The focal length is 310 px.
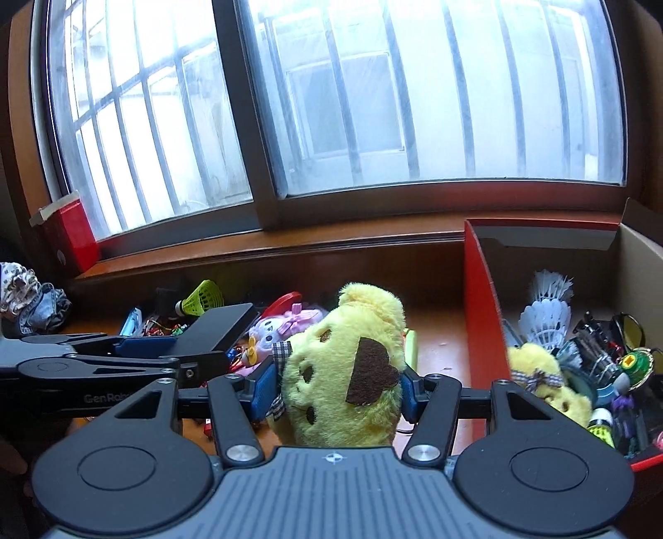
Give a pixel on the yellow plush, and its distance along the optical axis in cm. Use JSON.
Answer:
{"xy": [345, 373], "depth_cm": 10.8}

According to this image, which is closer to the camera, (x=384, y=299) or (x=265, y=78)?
(x=384, y=299)

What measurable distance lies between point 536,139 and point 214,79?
27.62 inches

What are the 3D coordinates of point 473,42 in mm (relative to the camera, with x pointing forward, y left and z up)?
(410, -271, 482)

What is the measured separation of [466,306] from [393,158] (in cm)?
35.6

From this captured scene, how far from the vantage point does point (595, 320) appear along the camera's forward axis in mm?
294

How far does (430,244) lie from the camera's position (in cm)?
38.7

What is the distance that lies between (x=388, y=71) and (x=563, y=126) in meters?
0.387

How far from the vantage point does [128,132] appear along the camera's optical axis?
0.621 meters

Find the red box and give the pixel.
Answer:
(482, 332)

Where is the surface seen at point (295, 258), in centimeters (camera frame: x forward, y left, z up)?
(43.7, 5.6, 4.5)

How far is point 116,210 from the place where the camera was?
0.751m

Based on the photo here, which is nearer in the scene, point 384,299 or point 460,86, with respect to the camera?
point 384,299

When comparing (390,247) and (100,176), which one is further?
(100,176)

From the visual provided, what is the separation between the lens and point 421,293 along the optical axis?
0.423 metres

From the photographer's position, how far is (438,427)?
0.067m

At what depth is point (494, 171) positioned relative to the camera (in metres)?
0.541

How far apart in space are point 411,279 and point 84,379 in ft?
1.277

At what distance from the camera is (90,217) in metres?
0.730
